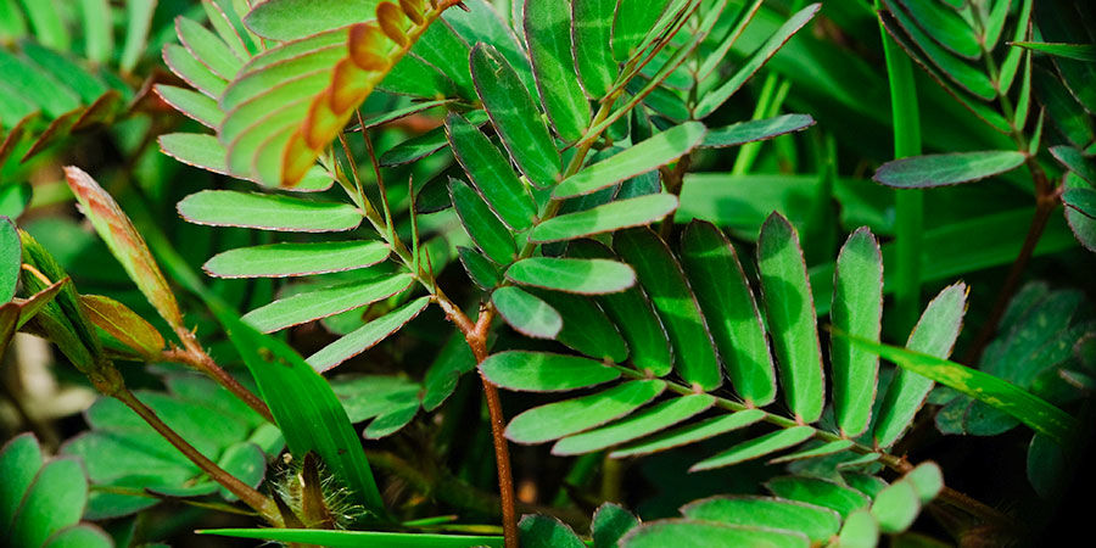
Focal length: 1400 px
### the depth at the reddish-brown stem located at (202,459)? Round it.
Roughly 8 centimetres

